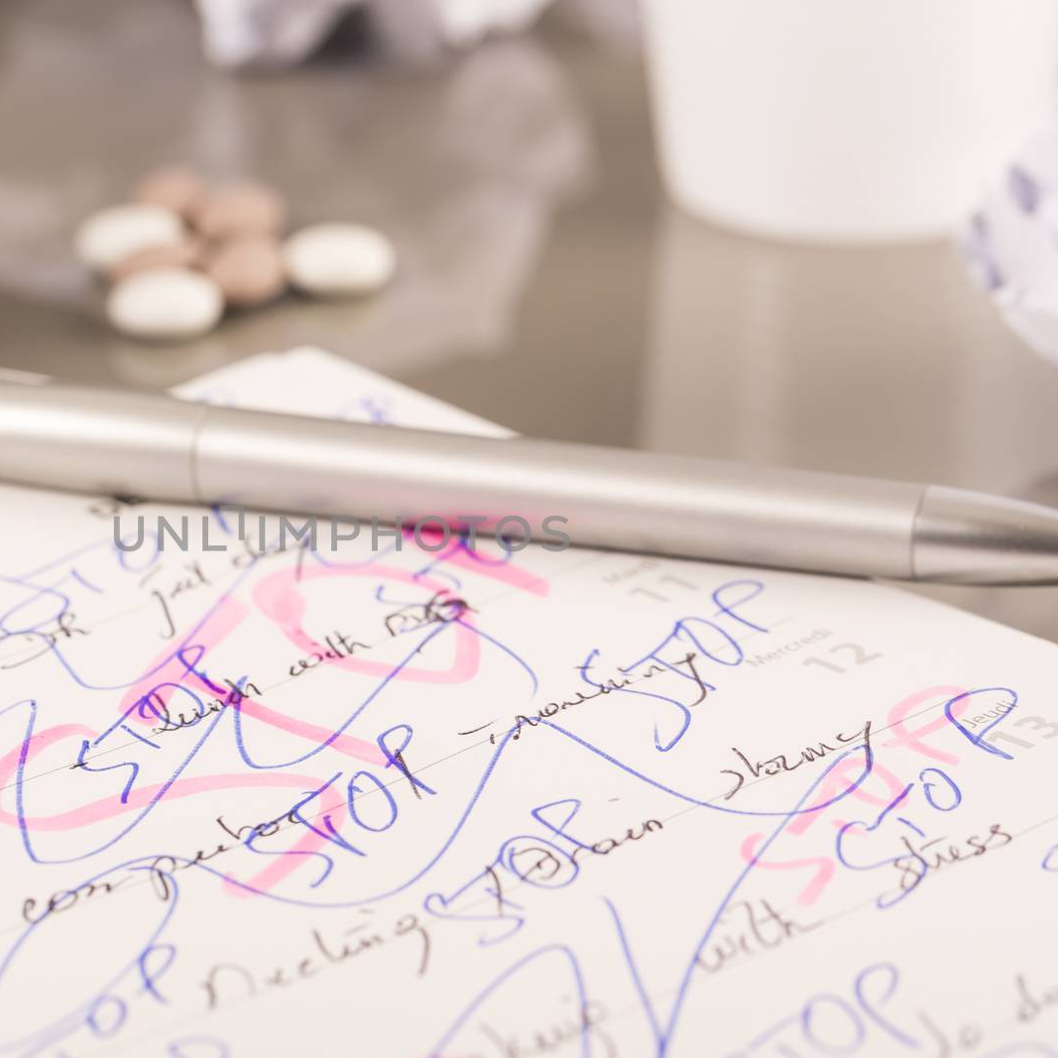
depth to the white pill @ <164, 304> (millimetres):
310
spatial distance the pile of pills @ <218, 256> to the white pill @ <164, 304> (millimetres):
18
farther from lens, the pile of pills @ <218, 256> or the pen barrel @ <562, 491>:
pile of pills
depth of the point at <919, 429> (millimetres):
286
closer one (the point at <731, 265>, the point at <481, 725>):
point at <481, 725>
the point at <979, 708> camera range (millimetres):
232
